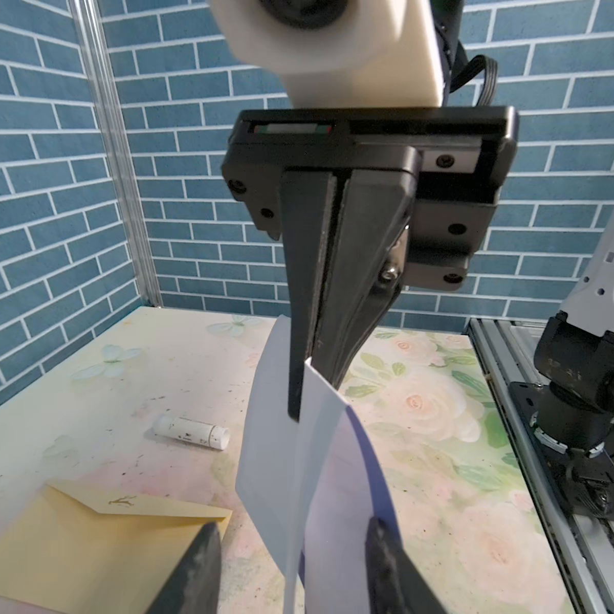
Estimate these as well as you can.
**Question:** Assuming the lens faces north, is the white glue stick at (x=191, y=430) east or west of the yellow envelope at (x=89, y=543)?
**Answer:** east

**Question:** Suppose the frame gets spun around a half turn. Would the yellow envelope at (x=89, y=543) then be to the right or left of the white glue stick at (x=191, y=430)?
**Answer:** right

